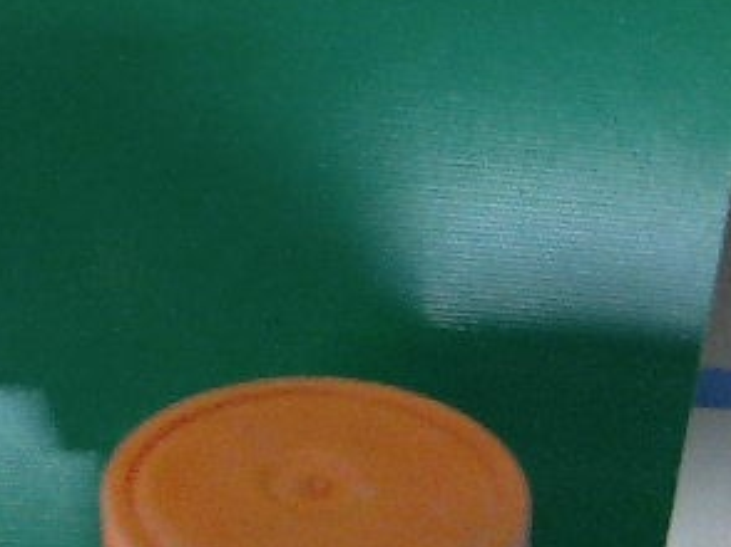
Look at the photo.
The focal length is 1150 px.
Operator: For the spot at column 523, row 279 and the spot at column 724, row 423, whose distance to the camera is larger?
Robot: spot at column 724, row 423
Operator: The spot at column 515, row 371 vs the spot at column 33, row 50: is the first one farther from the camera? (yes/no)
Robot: Yes
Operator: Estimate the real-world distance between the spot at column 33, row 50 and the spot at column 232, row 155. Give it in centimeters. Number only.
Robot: 3.5
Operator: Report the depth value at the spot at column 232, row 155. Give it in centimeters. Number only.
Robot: 17.9
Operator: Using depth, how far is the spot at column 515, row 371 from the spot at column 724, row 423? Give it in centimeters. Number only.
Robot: 11.8
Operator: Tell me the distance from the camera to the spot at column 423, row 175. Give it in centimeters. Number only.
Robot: 18.5
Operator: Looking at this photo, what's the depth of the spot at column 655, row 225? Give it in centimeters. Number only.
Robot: 19.5
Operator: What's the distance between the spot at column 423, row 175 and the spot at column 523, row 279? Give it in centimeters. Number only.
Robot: 2.5
